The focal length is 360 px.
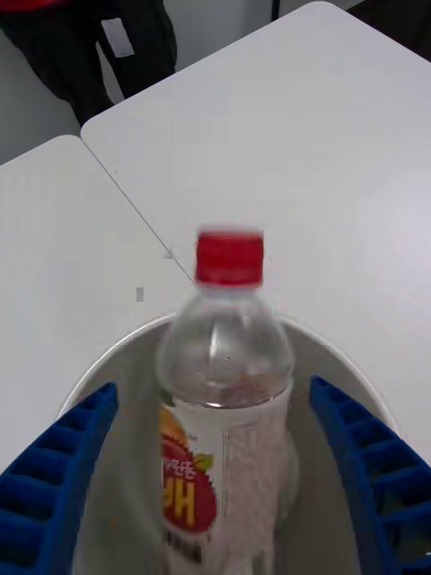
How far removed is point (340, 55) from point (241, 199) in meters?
0.400

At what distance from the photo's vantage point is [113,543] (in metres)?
0.242

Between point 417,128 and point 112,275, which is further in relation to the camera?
point 417,128

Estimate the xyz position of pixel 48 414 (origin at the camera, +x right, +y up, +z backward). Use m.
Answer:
(-0.200, -0.153, -0.429)

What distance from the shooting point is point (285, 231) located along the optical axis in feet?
1.704

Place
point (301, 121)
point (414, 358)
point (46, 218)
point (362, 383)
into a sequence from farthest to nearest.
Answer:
point (301, 121) → point (46, 218) → point (414, 358) → point (362, 383)

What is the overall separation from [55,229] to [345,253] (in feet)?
1.431

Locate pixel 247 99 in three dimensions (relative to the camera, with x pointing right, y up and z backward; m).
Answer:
(0.065, 0.349, -0.641)

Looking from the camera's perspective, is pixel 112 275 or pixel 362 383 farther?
pixel 112 275

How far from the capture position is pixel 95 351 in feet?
1.510

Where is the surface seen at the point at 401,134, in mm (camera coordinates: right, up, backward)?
(317, 260, -582)

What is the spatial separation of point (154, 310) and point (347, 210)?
1.051ft

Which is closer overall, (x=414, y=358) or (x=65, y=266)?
(x=414, y=358)

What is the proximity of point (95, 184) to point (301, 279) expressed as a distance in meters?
0.364

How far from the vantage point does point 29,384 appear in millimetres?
446

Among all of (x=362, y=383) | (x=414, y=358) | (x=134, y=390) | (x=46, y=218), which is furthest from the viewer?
(x=46, y=218)

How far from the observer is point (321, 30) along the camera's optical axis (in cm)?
71.5

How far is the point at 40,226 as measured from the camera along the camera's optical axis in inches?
21.60

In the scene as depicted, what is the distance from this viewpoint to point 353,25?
0.716 metres

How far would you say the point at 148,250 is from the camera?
1.702 ft

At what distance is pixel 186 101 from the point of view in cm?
64.8

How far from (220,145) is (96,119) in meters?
0.241

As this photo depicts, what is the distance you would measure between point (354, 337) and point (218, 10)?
1696 mm
